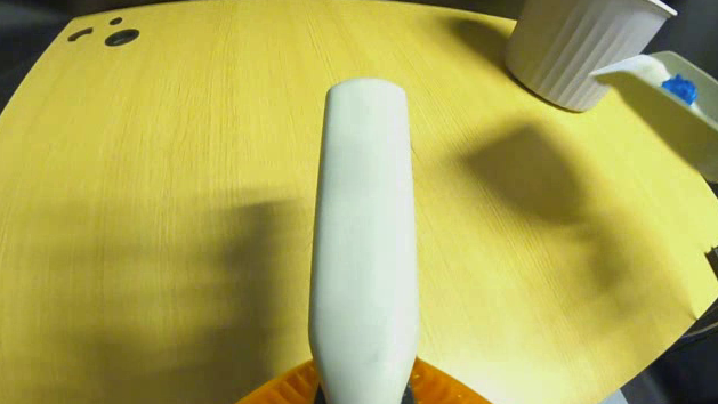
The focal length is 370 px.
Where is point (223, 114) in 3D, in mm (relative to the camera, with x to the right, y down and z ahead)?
(-134, -98, 334)

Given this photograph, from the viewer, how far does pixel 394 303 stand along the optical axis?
11.0 cm

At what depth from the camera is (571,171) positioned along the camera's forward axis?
38.2cm

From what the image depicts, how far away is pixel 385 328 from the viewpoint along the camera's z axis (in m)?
0.106

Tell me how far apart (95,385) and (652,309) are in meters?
0.498

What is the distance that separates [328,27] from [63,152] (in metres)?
0.398

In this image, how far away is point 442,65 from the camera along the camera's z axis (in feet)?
1.533

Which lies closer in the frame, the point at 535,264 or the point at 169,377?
the point at 169,377

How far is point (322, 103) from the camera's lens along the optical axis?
1.216 ft

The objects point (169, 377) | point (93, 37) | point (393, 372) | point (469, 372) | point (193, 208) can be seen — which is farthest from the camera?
point (93, 37)

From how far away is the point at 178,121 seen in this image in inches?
12.53

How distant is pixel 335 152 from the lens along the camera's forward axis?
137mm

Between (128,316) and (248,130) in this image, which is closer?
(128,316)

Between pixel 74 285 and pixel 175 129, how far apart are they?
0.614ft

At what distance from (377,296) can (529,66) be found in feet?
1.643

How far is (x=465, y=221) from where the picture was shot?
30.7 cm

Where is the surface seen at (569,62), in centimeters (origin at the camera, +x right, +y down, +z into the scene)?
(28.6, -21.4, 40.4)

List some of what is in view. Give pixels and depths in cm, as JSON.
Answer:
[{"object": "matt wood-grain desktop", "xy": [143, 177], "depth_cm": 27.2}]
